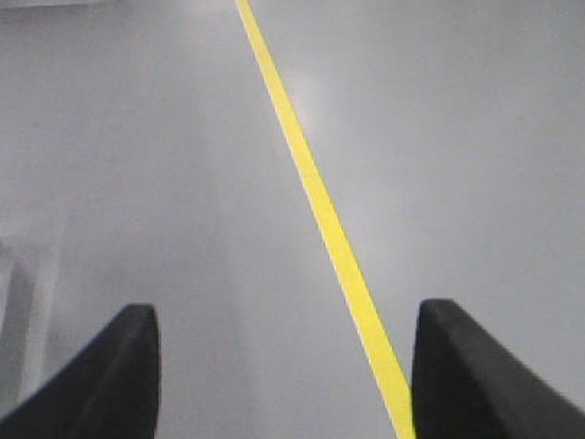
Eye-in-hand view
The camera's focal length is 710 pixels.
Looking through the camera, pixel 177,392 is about 1.4 m away.
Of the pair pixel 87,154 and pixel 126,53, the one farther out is pixel 126,53.
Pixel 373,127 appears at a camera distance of 2.1 m.
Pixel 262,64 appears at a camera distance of 2.5 m.
